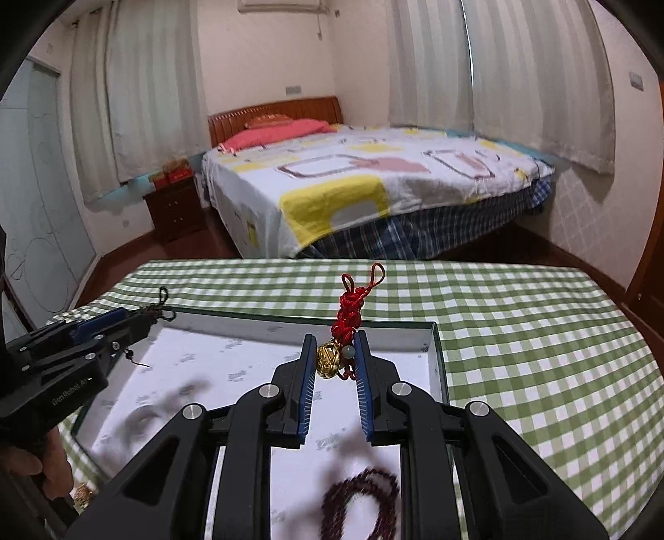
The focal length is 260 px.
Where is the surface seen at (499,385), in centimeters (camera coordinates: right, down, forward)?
(14.8, 9.6, 17.9)

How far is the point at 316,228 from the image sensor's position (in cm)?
44.3

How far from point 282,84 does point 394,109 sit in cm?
121.2

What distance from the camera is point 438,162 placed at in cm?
69.1

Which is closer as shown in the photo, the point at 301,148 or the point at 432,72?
the point at 301,148

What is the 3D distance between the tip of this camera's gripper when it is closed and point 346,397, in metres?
0.091

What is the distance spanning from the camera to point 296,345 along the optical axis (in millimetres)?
246

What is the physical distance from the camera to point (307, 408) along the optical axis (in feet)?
0.258

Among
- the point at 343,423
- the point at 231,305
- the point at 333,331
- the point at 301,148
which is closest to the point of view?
the point at 333,331

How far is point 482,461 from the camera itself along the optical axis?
0.045 meters

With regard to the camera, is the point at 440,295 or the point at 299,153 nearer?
the point at 440,295

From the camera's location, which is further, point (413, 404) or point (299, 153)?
point (299, 153)

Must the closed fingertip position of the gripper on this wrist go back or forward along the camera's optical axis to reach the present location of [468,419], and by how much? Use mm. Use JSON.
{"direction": "back", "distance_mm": 68}

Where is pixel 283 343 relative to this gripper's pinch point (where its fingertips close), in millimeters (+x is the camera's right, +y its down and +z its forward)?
(-54, 30, 120)

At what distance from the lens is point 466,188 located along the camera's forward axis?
619 millimetres

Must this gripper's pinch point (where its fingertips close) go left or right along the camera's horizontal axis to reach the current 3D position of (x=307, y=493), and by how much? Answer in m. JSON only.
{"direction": "left", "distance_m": 0.021}

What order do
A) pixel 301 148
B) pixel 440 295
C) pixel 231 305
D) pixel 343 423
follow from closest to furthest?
pixel 343 423 < pixel 440 295 < pixel 231 305 < pixel 301 148

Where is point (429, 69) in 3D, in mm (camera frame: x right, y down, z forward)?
(635, -1408, 1192)

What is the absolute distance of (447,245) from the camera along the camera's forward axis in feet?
2.229

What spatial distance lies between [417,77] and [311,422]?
196.8 centimetres

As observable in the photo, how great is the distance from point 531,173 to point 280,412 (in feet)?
4.250

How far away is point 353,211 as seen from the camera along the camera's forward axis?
1.551ft

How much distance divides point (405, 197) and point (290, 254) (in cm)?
27.9

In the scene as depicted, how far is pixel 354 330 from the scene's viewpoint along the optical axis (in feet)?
0.409

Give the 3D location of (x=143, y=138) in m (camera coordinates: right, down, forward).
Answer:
(-1.647, -1.194, 1.463)

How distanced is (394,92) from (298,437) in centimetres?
220.2

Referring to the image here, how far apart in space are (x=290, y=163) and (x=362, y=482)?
0.756 m
